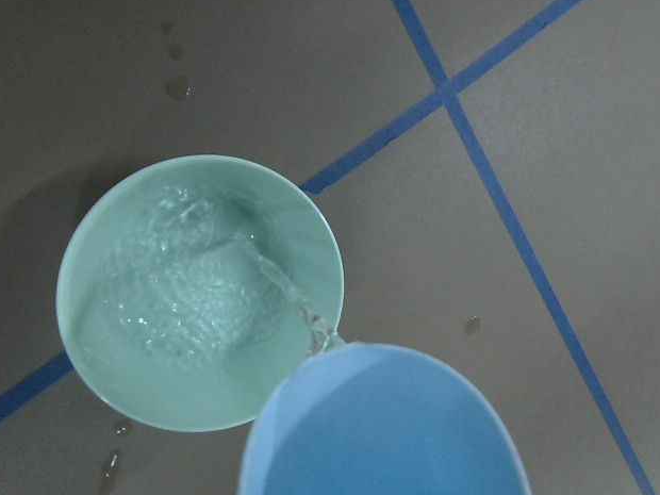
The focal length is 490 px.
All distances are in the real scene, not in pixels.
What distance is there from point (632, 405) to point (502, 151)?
0.232 meters

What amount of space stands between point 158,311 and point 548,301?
0.830 feet

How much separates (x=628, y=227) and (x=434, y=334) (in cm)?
17.2

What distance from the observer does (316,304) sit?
0.796 ft

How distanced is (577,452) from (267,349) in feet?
0.865

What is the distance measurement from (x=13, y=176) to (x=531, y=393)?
33.5 centimetres

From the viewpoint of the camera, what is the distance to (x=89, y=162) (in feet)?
0.754

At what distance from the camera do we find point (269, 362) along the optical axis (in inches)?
9.60

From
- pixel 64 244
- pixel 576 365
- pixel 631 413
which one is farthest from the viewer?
pixel 631 413

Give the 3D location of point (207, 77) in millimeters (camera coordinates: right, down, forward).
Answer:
(-61, -84, 243)

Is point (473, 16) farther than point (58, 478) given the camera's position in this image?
Yes

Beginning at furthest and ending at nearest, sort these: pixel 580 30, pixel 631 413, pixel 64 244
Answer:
pixel 631 413 > pixel 580 30 > pixel 64 244

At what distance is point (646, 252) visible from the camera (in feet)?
1.191

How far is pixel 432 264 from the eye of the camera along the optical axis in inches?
11.85

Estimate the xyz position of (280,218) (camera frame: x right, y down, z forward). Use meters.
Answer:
(-0.024, -0.014, 0.241)

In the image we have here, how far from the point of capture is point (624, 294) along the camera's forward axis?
0.360m

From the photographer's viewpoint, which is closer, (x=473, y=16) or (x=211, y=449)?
(x=211, y=449)

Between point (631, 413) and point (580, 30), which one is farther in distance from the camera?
point (631, 413)

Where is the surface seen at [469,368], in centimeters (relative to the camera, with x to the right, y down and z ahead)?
(9.1, 7.9, 32.0)

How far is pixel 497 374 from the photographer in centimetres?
32.8

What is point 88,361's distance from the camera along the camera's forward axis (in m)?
0.204

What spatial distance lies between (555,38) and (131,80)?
256 mm

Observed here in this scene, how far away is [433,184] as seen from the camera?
294 mm
